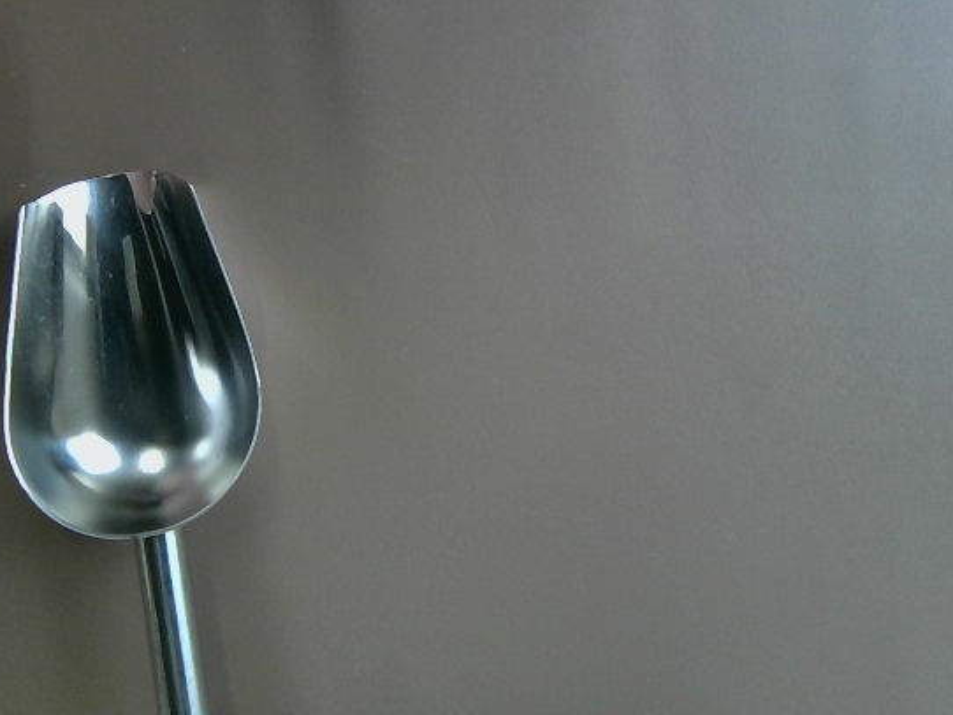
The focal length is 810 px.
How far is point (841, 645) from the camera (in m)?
0.38
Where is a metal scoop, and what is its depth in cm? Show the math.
Position in the image: (130, 362)
Endpoints: (4, 439), (253, 446)
Size in the image = √((253 − 4)² + (446 − 439)²) = 249 px
True size ≈ 9.3 cm
Distance = focal length × true size ÷ size in the image = 810 × 9.3 ÷ 249 = 30.3 cm
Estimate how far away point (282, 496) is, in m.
0.35
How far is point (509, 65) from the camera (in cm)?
35.9
